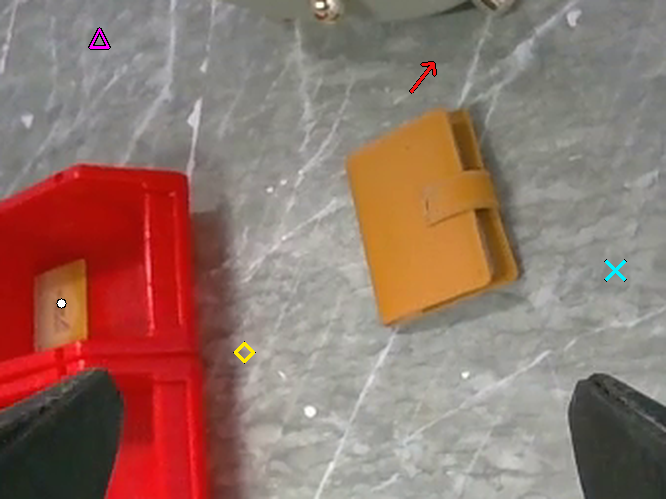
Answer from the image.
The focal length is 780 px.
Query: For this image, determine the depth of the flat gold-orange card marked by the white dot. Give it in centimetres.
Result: Roughly 56.9 centimeters.
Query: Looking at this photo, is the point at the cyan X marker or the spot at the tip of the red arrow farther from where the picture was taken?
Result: The spot at the tip of the red arrow.
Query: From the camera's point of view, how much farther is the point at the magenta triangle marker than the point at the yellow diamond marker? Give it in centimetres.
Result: Roughly 14.0 centimeters.
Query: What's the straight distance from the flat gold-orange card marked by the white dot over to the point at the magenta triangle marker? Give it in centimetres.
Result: Roughly 21.2 centimeters.
